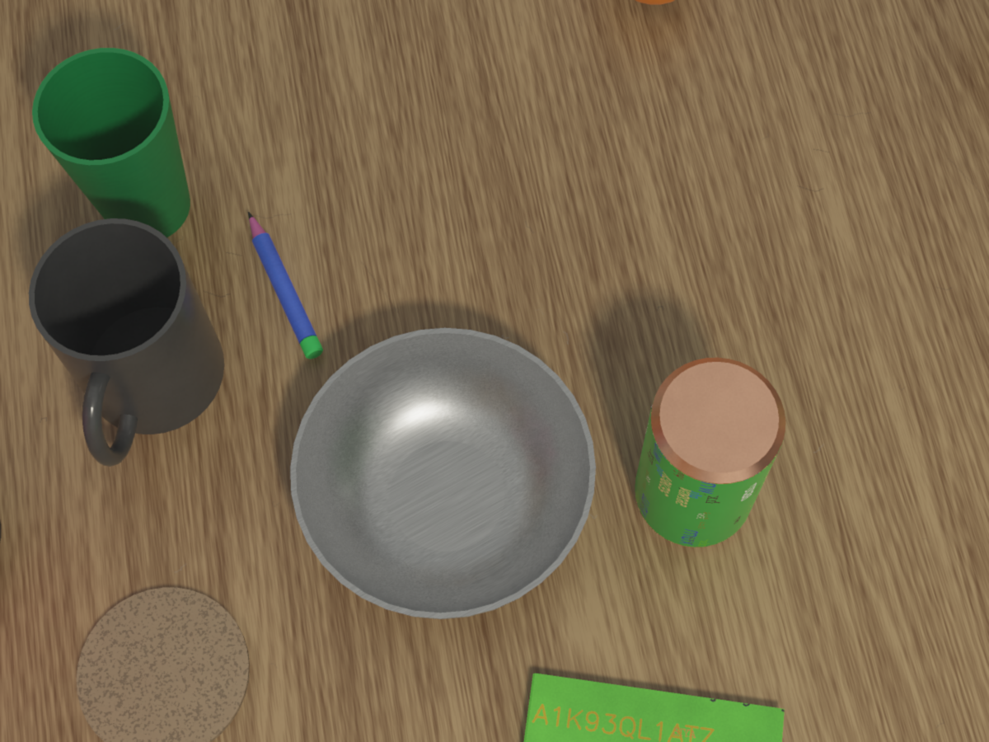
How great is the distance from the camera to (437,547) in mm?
842

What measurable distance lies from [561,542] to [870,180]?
0.31 m

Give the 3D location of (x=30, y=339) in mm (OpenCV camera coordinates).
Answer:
(-274, -19, 898)

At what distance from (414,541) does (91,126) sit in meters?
0.31

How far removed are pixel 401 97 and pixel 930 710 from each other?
0.48 meters

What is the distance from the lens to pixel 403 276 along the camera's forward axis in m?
0.91

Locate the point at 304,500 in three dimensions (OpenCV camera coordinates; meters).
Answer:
(-0.102, 0.069, 0.814)

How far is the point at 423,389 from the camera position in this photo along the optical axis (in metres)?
0.86

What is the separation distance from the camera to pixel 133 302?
0.89 meters

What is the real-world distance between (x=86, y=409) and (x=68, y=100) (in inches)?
7.47

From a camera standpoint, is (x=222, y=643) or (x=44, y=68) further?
(x=44, y=68)

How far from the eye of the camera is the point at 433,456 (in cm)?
86.2

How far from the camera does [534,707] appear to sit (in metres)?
0.80

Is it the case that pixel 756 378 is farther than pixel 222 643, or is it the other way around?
pixel 222 643

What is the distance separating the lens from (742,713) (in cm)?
79.9

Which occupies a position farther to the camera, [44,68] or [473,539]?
[44,68]

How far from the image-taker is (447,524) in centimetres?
84.7
